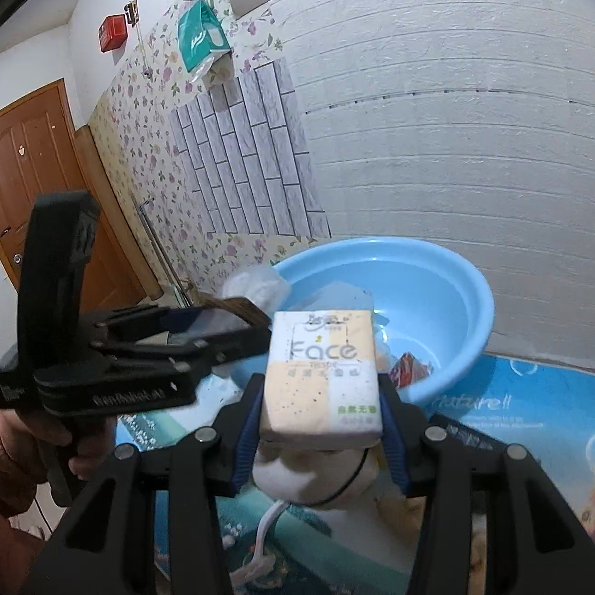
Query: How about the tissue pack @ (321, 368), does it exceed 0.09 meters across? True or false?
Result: false
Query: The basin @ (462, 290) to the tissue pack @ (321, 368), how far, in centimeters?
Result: 20.5
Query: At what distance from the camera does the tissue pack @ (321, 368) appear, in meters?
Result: 0.113
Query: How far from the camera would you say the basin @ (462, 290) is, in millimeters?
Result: 256
